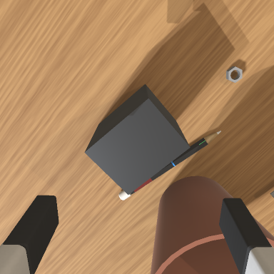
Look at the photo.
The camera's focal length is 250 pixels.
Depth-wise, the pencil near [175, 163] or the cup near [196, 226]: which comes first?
cup

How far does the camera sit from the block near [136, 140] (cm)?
13.5

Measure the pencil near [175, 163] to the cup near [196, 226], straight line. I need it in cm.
6.4

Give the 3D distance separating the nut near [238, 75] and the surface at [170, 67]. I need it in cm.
4.8

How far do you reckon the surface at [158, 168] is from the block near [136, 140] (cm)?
2.0

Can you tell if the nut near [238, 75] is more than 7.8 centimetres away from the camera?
yes

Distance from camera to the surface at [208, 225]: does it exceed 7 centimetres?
yes

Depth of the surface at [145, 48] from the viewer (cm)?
17.1

